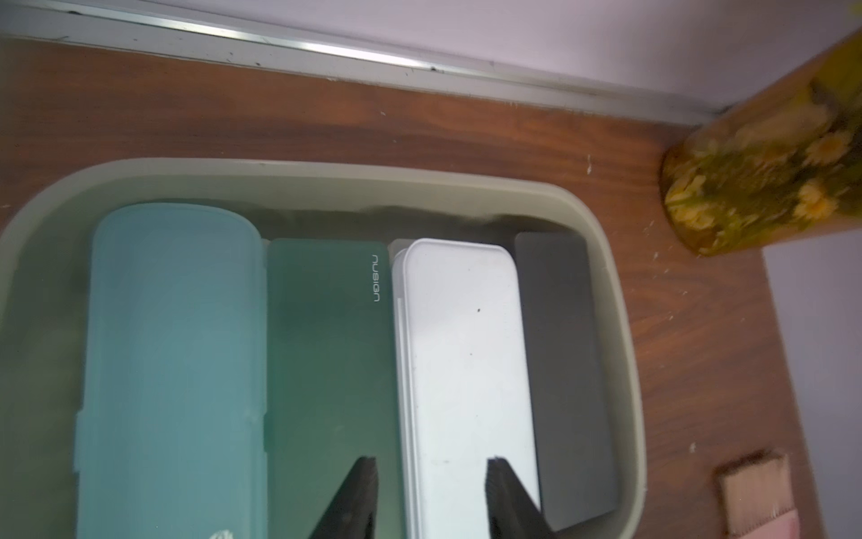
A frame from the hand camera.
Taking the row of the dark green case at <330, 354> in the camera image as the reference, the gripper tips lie below it.
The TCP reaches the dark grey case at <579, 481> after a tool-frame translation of 0.108 meters to the right, 0.130 meters down and 0.073 meters forward.
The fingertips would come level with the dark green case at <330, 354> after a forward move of 0.073 meters.
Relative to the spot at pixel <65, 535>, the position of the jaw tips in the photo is higher.
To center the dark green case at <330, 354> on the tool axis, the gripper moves 0.057 meters to the left and 0.022 meters down.
